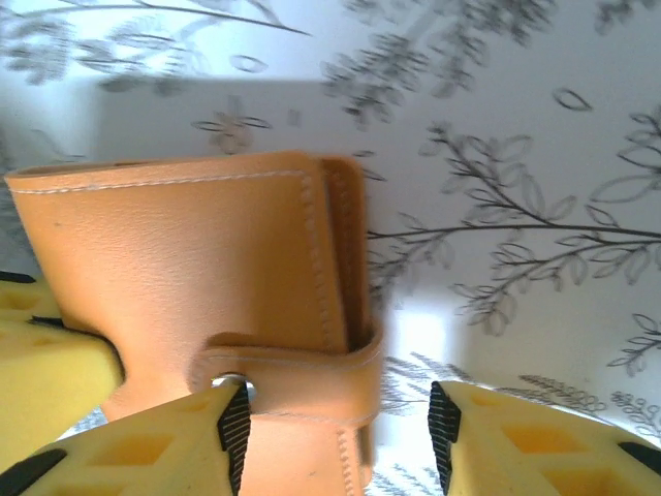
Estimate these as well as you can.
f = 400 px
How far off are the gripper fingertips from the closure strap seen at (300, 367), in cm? Distance is 1.4 centimeters.
